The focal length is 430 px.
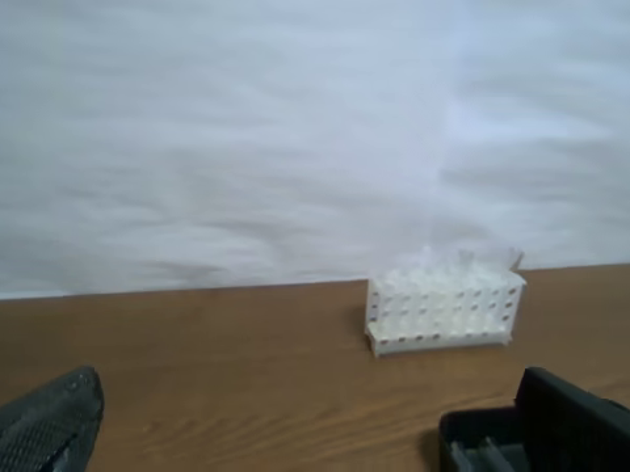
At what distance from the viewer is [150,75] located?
0.512 m

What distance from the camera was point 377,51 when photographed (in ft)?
1.786

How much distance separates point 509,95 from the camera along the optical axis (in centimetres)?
59.8

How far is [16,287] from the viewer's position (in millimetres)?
596

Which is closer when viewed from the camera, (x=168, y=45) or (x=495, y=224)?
(x=168, y=45)

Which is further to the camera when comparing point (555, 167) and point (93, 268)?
point (555, 167)

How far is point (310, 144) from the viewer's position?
581 mm

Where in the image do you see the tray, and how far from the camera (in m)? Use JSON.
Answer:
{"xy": [465, 426], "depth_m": 0.376}

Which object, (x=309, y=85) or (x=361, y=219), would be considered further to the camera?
(x=361, y=219)

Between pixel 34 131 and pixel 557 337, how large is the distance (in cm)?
71.3

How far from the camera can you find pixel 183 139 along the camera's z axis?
0.550 meters

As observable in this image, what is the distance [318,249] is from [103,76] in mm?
367

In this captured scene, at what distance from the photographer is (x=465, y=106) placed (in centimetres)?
59.5

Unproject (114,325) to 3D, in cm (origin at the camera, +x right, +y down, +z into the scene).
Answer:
(-26.2, 11.8, 54.9)

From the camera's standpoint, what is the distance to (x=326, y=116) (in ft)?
1.864

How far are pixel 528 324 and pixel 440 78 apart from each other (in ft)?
1.160

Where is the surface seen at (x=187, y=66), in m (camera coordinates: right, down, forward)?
(-0.156, -0.207, 0.514)

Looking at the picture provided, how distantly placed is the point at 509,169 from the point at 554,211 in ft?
0.393

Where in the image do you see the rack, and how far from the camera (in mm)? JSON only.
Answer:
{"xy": [445, 312], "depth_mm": 507}
